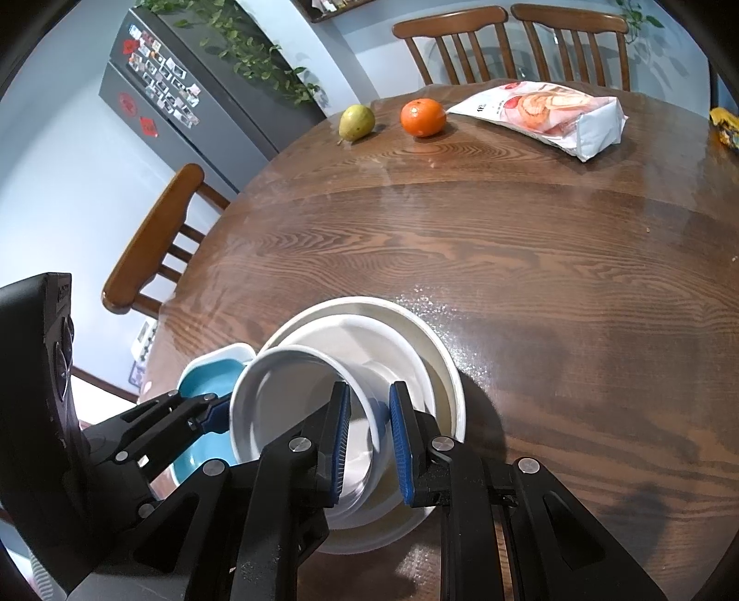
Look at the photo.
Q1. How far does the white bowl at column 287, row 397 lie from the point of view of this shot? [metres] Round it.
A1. Roughly 0.15 m from the viewpoint.

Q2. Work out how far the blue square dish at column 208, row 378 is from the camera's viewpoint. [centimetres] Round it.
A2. That's 26 cm.

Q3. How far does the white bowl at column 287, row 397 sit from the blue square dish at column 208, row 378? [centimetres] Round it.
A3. Estimated: 16 cm.

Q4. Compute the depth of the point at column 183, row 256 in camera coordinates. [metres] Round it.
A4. Close to 0.58 m.

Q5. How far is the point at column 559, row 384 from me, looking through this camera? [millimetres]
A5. It's about 141 mm away.

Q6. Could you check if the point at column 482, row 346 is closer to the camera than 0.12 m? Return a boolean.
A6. false

